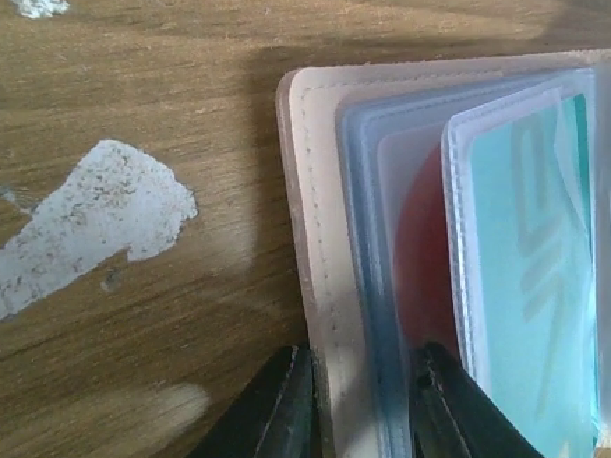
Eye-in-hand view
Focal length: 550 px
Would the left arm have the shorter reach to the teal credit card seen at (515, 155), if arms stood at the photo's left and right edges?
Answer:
no
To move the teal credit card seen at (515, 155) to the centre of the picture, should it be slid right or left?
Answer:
left
